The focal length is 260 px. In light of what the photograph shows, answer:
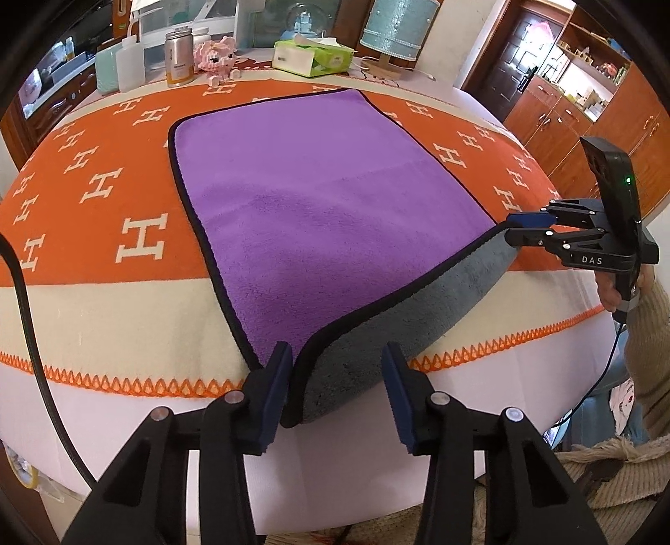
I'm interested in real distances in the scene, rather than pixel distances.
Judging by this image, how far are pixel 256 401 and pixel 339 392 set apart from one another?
0.060 metres

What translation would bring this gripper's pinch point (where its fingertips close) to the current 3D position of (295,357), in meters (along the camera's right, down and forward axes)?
(-0.022, 0.008, 0.015)

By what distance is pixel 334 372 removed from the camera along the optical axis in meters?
0.126

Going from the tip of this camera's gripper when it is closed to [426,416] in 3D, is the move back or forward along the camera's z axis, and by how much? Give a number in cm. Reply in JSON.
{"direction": "back", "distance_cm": 6.3}

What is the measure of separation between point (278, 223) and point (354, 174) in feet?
0.318

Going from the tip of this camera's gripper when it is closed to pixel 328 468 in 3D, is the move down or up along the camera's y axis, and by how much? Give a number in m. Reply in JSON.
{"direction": "down", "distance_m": 0.075}

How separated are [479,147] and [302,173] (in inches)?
14.12

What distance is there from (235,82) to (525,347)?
537mm

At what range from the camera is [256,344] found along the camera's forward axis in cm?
14.4

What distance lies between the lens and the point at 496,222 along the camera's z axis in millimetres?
257

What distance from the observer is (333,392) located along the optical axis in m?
0.123

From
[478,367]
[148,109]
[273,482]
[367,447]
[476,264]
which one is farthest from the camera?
[148,109]

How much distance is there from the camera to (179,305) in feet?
0.486

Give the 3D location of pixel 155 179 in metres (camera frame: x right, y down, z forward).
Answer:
(-0.171, -0.101, 0.189)

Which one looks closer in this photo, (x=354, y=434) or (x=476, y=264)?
(x=354, y=434)

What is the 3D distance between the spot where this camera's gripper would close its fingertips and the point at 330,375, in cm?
1.3

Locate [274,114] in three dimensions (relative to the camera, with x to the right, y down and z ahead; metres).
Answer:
(-0.071, -0.205, 0.257)

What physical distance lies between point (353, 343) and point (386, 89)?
19.72 inches

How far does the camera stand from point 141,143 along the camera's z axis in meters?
0.208

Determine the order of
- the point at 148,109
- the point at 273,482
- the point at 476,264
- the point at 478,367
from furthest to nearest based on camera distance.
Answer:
the point at 148,109 → the point at 476,264 → the point at 478,367 → the point at 273,482

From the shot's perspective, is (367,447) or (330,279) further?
(330,279)

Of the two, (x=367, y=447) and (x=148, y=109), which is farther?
(x=148, y=109)

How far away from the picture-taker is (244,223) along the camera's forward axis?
18.0cm

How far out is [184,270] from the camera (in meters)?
0.159

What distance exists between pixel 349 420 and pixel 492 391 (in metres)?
0.122

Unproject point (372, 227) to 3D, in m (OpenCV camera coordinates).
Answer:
(0.031, -0.046, 0.205)

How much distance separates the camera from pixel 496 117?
2.004m
